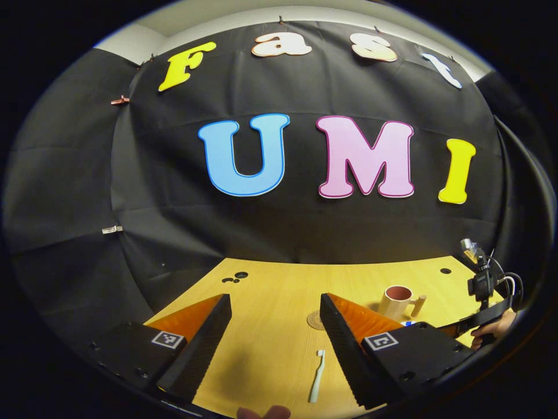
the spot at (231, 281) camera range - 24.2 inches
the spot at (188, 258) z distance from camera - 29.2 inches
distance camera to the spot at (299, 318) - 16.5 inches
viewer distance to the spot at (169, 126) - 23.9 inches
